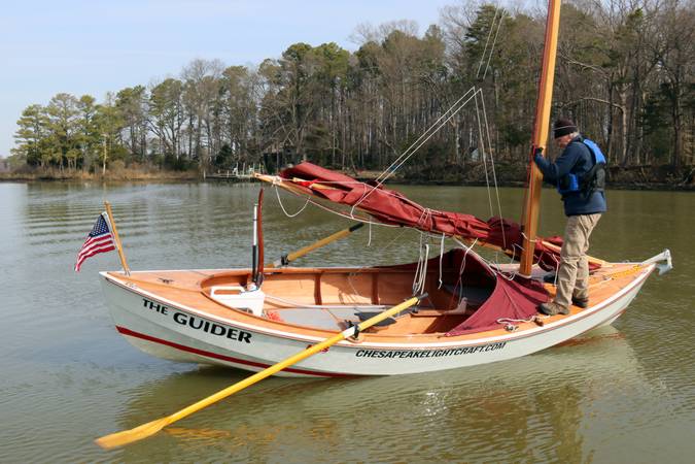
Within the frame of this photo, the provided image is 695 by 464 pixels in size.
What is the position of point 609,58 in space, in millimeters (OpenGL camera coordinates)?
(20799, 13798, -49031)

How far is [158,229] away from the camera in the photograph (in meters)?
23.4

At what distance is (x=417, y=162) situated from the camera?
66688 millimetres

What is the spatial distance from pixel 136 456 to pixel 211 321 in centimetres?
163

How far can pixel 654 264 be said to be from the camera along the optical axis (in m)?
10.1

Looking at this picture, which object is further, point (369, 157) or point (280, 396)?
point (369, 157)

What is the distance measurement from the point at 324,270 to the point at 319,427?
137 inches

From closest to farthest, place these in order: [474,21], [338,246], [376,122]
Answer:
1. [338,246]
2. [474,21]
3. [376,122]

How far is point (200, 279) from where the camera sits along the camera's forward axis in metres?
8.64

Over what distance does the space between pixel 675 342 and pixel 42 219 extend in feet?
82.6

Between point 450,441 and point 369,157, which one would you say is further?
point 369,157

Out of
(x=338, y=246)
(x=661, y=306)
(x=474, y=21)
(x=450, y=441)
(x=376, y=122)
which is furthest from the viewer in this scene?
(x=376, y=122)

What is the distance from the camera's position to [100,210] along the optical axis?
30.7 m

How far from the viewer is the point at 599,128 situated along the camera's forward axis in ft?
184

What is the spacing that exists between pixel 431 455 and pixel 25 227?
22185 mm

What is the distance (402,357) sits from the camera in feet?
25.6

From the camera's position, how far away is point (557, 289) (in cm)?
855

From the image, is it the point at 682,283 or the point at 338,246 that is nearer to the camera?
the point at 682,283

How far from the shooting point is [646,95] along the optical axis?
50531 millimetres

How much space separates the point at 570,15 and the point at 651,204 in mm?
27213

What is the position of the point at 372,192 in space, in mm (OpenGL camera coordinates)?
(337, 540, -8398)

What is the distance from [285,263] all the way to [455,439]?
433cm

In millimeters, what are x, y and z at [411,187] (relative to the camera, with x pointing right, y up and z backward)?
(5708, 4005, -55125)
